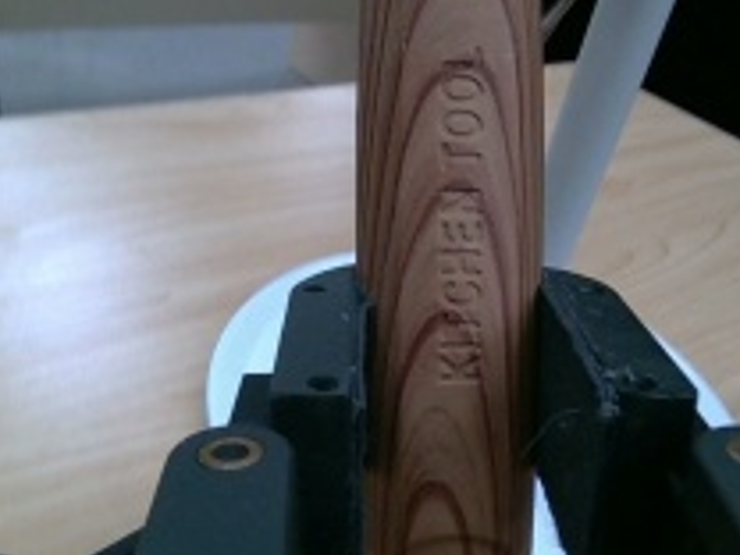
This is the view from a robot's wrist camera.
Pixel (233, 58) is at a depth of 243.6 centimetres.
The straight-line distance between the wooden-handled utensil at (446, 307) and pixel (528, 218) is 1.6 centimetres.
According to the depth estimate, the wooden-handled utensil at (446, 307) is 9.8 centimetres from the camera.
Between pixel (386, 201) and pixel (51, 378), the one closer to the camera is pixel (386, 201).
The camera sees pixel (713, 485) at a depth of 6.9 centimetres.
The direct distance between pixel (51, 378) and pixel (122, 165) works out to 16.9 centimetres.
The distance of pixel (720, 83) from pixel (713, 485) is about 140.4 centimetres.
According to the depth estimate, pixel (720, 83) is 131.2 centimetres from the camera.
